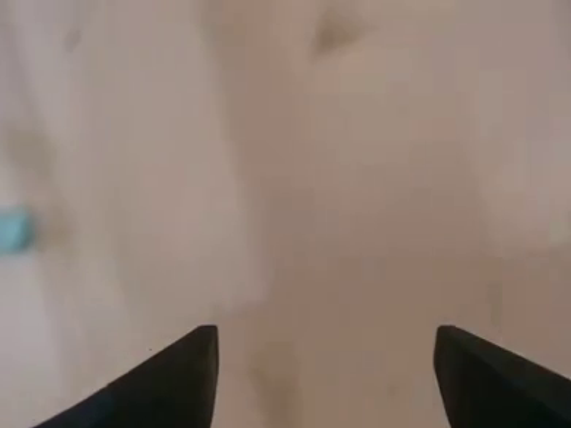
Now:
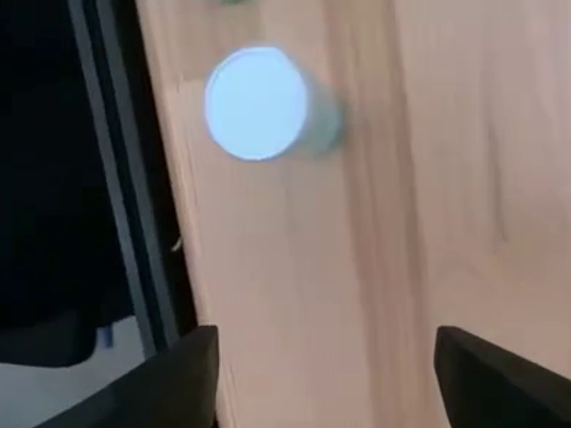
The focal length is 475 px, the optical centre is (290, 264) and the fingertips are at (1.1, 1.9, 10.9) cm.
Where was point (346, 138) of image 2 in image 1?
[38, 242]
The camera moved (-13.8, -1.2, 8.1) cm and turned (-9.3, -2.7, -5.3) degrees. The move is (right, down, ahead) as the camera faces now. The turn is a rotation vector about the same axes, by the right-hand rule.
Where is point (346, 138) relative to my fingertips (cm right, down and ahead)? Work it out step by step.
In image 1: (38, 242)
Lens distortion: small
Corrected for the turn = (38, 242) rotated by (9.3, 2.7, 5.3) degrees = (67, 143)
Disparity in x = 67 - 346 = -279 px
Pixels from centre = 67 - 290 = -223 px
Depth = (focal length × move right - pixels from centre × move ahead) / disparity = (475 × (-13.8) - (-223) × 8.1) / (-279) = (-6555 - (-1806.3)) / (-279) = -4748.7 / (-279) = 17.0 cm
Right of the camera = (x - centre x) × depth / focal length = (346 - 290) × 17.0 / 475 = 2.0 cm
Down from the camera = (y - centre y) × depth / focal length = (138 - 264) × 17.0 / 475 = -4.5 cm
Offset = (right, down, depth) - fingertips = (2.0, -4.5, 17.0) - (1.1, 1.9, 10.9) = (0.9, -6.4, 6.1) cm
Would the fingertips close on that exact spot? no
